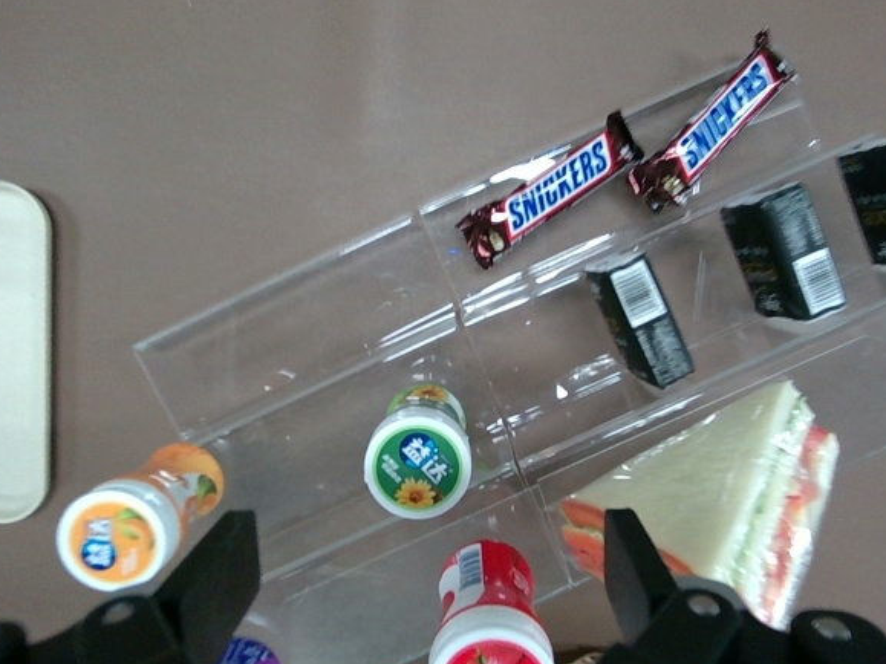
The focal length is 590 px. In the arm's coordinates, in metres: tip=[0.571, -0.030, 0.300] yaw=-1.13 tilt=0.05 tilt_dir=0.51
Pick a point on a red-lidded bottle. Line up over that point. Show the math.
Red-lidded bottle: at (488, 641)
Where the gripper would land: (465, 350)
Error right in the image ≈ 0.013 m
Error up in the image ≈ -0.094 m
Image right, in the arm's axes = (cos(yaw), sin(yaw)) = (cos(-1.13), sin(-1.13)) = (0.427, -0.904)
Image up, in the arm's axes = (-sin(yaw), cos(yaw)) = (0.904, 0.427)
Move = error right × image right + error up × image up = 0.013 × (0.427, -0.904) + (-0.094) × (0.904, 0.427) = (-0.079, -0.052) m
Goal = tip + move = (0.571, -0.030) + (-0.079, -0.052) = (0.492, -0.082) m
Distance to move = √((-0.079)² + (-0.052)²) = 0.095 m
Lined up before the move (within 0.02 m)? 0.095 ≥ 0.02, so no
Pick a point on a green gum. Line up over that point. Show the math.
Green gum: at (418, 462)
Where the gripper would land: (465, 350)
Error right in the image ≈ -0.021 m
Error up in the image ≈ -0.034 m
Image right, in the arm's axes = (cos(yaw), sin(yaw)) = (cos(-1.13), sin(-1.13)) = (0.427, -0.904)
Image up, in the arm's axes = (-sin(yaw), cos(yaw)) = (0.904, 0.427)
Move = error right × image right + error up × image up = -0.021 × (0.427, -0.904) + (-0.034) × (0.904, 0.427) = (-0.040, 0.004) m
Goal = tip + move = (0.571, -0.030) + (-0.040, 0.004) = (0.531, -0.026) m
Distance to move = √((-0.040)² + 0.004²) = 0.040 m
Lined up before the move (within 0.02 m)? 0.040 ≥ 0.02, so no
